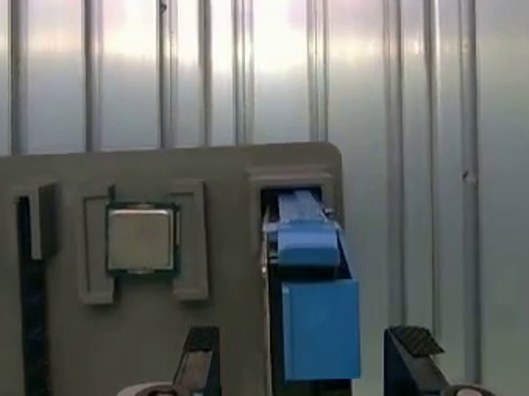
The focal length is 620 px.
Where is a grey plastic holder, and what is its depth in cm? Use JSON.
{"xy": [116, 329], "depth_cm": 31.6}
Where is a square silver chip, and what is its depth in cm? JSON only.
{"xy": [139, 229], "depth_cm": 30.5}
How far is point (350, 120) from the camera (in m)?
0.33
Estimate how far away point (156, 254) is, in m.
0.30
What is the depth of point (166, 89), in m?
0.33
